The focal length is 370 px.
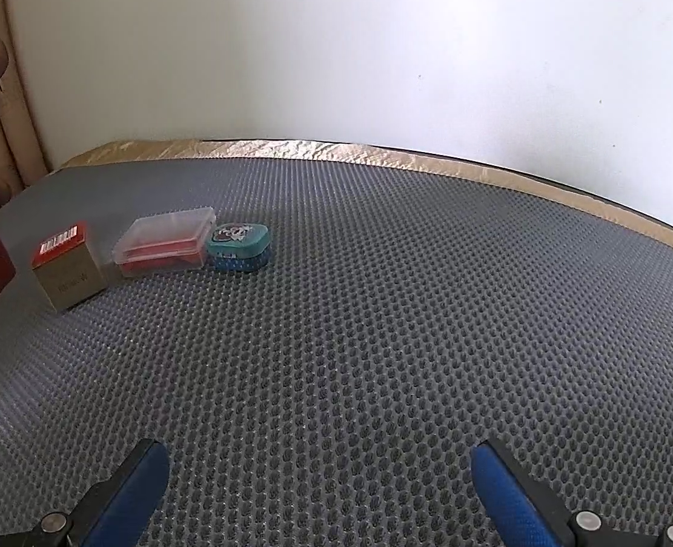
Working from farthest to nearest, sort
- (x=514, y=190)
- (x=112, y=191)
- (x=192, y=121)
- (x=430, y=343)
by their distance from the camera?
(x=192, y=121) → (x=112, y=191) → (x=514, y=190) → (x=430, y=343)

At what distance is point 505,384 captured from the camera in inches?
6.41

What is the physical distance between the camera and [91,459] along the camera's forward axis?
131 millimetres

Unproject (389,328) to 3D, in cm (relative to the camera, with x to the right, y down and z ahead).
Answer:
(2.8, 2.9, 19.5)

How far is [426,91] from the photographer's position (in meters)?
0.382

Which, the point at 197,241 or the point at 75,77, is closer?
the point at 197,241

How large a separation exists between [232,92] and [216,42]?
8.2 centimetres

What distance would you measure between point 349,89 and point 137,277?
32.5 centimetres

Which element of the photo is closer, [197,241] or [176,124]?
[197,241]

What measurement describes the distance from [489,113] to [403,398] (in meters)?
0.344

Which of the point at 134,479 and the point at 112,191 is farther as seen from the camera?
the point at 112,191

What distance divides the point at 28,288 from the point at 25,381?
12.7cm

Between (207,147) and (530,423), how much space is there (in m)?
0.493

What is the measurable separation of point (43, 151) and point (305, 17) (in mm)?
826

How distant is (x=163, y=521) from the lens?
111 millimetres

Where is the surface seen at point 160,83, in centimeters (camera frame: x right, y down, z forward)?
(-27.7, -32.4, 50.7)

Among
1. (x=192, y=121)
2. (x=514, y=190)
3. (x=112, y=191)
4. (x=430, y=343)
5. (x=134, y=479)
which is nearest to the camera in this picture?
(x=134, y=479)

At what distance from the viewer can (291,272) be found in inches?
9.32

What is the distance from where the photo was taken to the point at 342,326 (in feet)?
0.645

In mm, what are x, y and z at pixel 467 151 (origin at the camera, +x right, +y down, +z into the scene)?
(151, -146, 400)

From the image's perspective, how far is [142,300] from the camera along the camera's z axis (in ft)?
0.727

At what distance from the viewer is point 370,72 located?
395 mm

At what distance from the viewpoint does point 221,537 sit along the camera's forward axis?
108 mm
